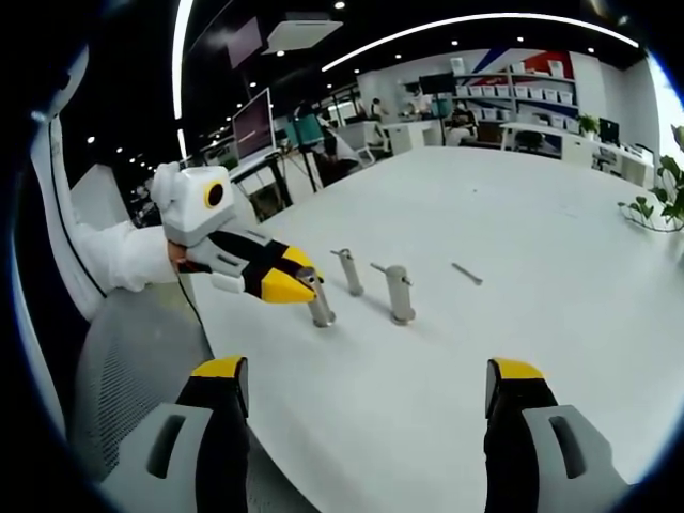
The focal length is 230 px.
Judging from the image, how far is point 420,361 from point 339,149 (mm)?
Answer:
Around 2640mm
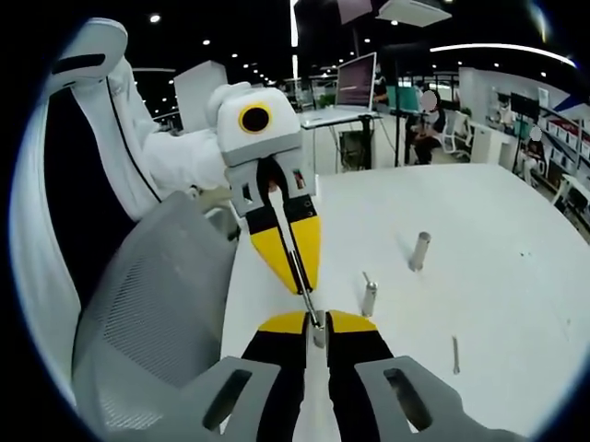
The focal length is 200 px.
Judging from the image, how far is point 283,250 from point 350,136 (mm)?
Answer:
Around 2572mm
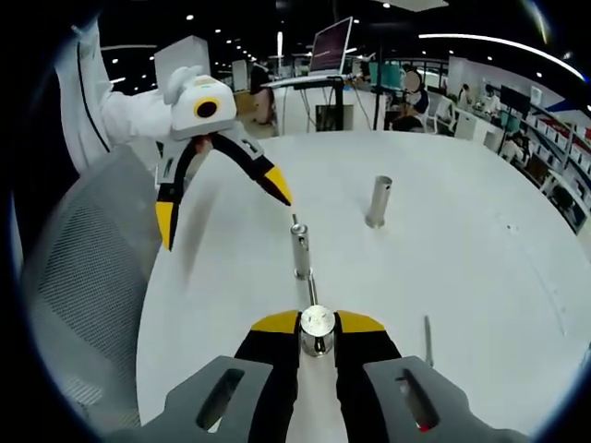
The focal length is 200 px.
Judging from the image, how far is point 186,103 from point 399,128 (mm)?
Answer:
Around 2463mm
